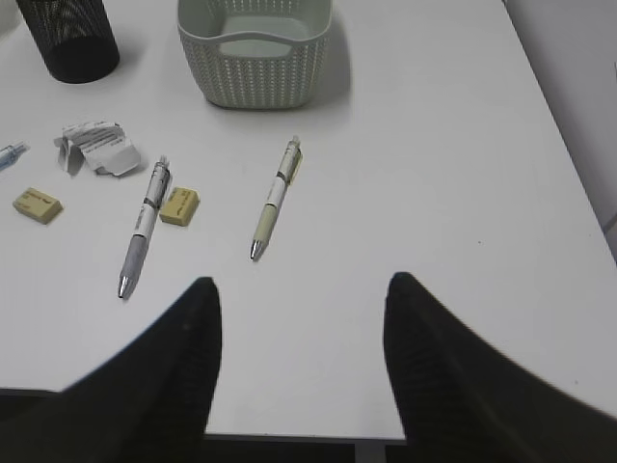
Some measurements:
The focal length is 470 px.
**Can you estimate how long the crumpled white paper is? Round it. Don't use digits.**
Seven centimetres

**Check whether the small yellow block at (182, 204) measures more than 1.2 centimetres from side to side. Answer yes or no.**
Yes

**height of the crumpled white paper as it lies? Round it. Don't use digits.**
Four centimetres

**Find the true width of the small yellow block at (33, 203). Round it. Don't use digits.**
Two centimetres

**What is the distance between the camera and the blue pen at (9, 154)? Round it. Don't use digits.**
Forty-four centimetres

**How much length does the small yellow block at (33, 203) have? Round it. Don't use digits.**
Three centimetres

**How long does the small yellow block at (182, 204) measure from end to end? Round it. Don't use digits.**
Three centimetres

